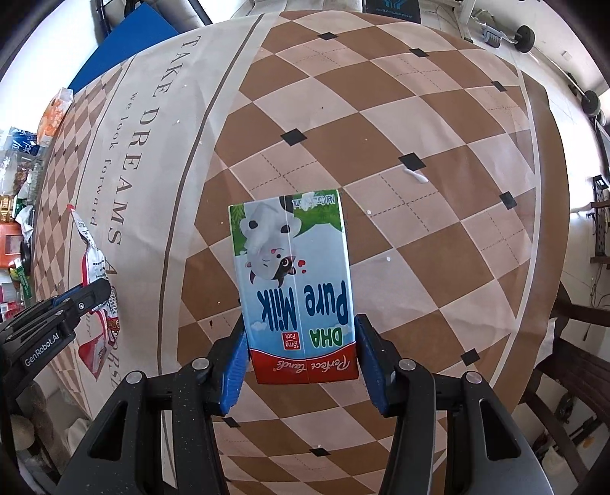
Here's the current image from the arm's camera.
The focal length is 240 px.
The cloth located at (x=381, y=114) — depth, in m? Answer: The camera is 0.146 meters from the cloth located at (x=381, y=114).
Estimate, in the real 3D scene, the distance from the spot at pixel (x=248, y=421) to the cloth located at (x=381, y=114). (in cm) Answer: About 27.9 centimeters, straight-line.
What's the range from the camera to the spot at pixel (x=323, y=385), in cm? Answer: About 16.0 centimeters.
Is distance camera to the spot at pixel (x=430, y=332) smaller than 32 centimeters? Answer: yes
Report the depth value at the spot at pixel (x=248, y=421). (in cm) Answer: It's 17.3 centimeters away.
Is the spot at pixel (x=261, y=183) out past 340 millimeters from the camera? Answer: no
